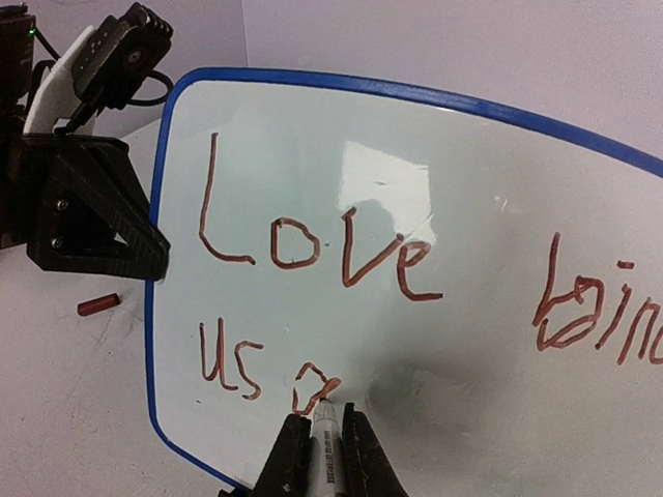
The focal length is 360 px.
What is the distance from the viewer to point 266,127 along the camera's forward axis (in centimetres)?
12.6

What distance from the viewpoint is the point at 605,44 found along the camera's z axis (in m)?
0.314

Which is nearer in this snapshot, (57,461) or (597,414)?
(597,414)

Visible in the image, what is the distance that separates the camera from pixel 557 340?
10.0cm

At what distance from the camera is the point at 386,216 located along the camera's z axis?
0.379 feet

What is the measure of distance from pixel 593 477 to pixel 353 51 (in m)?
0.654

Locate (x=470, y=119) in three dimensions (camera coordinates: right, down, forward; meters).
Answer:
(0.046, -0.040, 0.100)

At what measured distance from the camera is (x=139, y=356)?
0.252 meters

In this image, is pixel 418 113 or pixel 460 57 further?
pixel 460 57

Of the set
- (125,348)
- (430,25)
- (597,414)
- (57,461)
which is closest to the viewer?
(597,414)

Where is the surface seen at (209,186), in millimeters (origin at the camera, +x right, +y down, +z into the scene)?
(-46, -25, 139)

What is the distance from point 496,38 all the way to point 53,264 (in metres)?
0.565

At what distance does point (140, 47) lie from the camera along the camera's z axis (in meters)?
0.137

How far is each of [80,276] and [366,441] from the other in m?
0.354

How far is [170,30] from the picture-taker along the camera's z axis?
0.470 ft

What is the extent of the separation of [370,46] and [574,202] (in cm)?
56.3

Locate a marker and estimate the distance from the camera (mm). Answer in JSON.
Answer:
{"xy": [326, 456], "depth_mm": 76}

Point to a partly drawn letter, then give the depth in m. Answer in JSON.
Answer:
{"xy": [313, 386], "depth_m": 0.136}

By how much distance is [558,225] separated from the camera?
9.5cm
